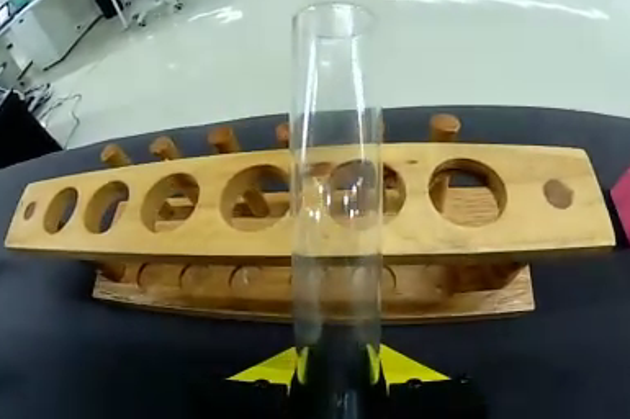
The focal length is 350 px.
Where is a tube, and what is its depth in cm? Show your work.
Position in the image: (334, 121)
Endpoints: (293, 293), (378, 293)
Apparent size = 378 - 293 = 85 px
Real size ~ 2.1 cm
Distance from the camera = focal length * real size / apparent size = 350 * 2.1 / 85 = 8.6 cm
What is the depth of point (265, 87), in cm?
148.3
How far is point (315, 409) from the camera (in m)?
0.084
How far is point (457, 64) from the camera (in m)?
1.483
